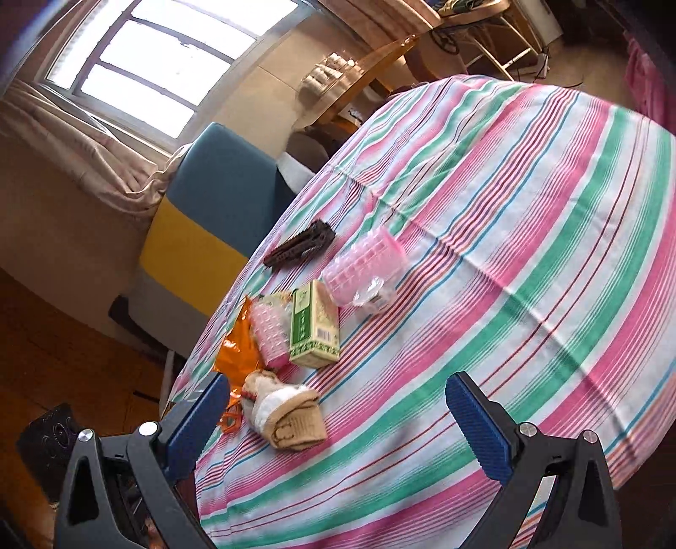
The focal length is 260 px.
**Question:** What would you say the width of the green box is? (Unit: mm) Use a full sentence.
**Answer:** To grasp the green box, the gripper must open about 40 millimetres.

**Question:** How far is the green box from where the picture was taken? (Unit: mm) Use a full sentence.
**Answer:** The camera sees the green box at a depth of 198 millimetres.

**Question:** Let me know the length of the green box. (Unit: mm) Use a full sentence.
**Answer:** A ruler laid along the green box would read about 76 millimetres.

